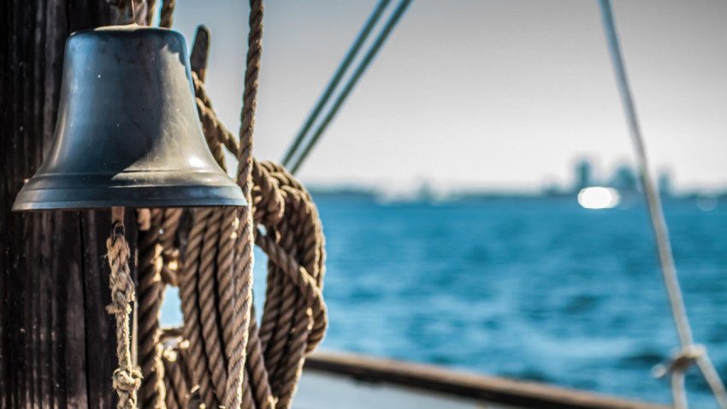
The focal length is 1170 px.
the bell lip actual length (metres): 0.24
